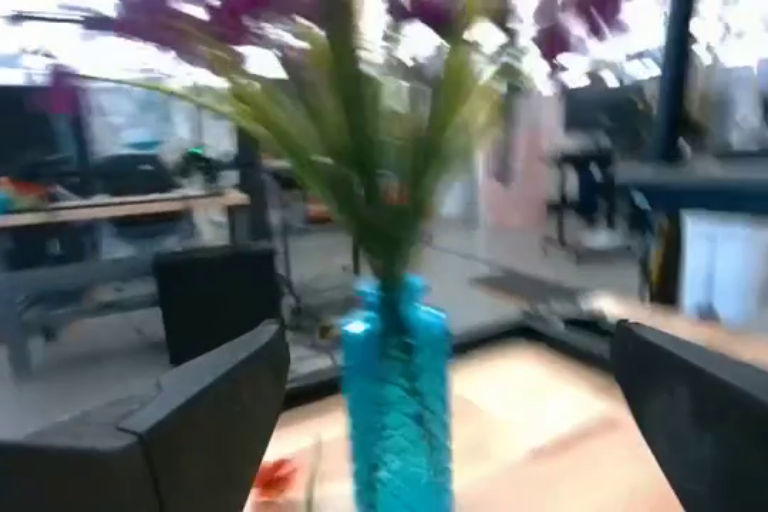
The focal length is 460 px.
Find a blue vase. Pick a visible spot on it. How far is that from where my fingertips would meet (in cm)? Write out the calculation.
Where the fingertips would meet: pixel (456, 341), depth ≈ 11.0 cm
Blue vase: pixel (396, 334), depth ≈ 20.6 cm
Forward = object depth − fingertip depth = 20.6 − 11.0 = 9.6 cm
Right of the fingertips ≈ -1.8 cm
Down from the fingertips ≈ 1.4 cm
Straight-line distance = √(forward² + right² + down²) = √(9.6² + (-1.8)² + 1.4²) = 9.9 cm
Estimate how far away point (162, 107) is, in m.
4.13
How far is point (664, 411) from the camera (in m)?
0.09
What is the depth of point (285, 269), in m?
3.27
